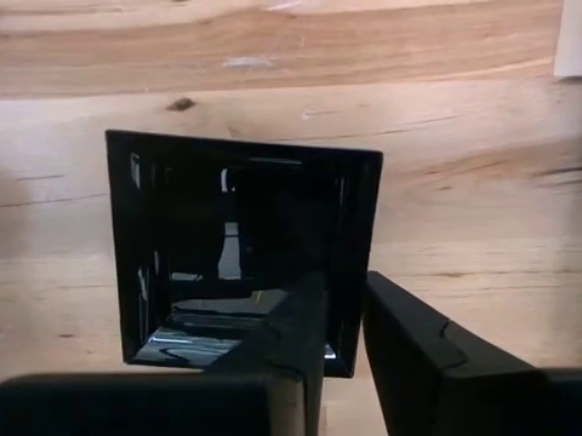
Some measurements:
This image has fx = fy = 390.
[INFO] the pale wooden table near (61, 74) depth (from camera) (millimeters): 105
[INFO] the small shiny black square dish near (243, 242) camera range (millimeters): 107
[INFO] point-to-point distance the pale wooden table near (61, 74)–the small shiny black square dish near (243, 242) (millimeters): 64
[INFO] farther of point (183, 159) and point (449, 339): point (183, 159)
